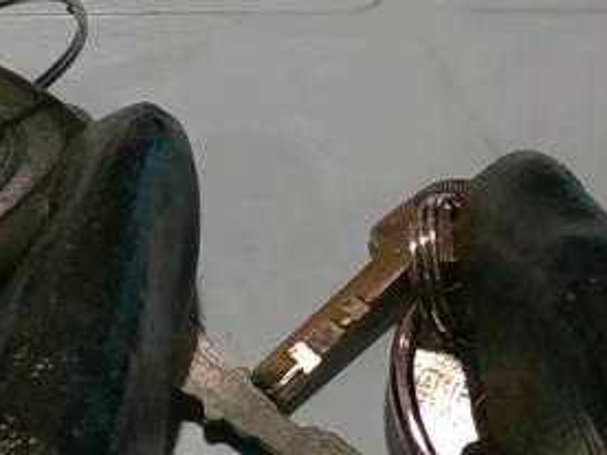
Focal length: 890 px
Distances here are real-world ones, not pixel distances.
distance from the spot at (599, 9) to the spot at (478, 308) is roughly 8.4 cm
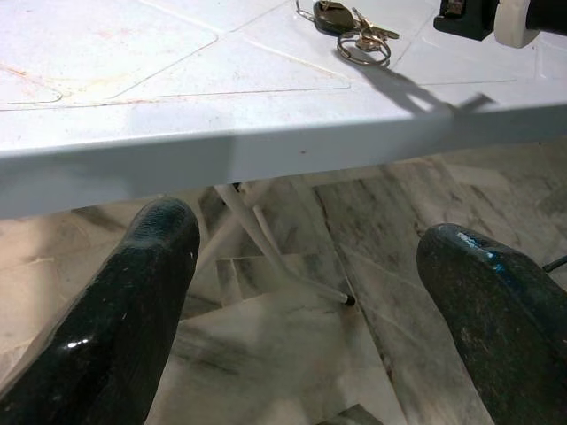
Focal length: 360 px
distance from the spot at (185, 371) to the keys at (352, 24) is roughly 77.1 cm
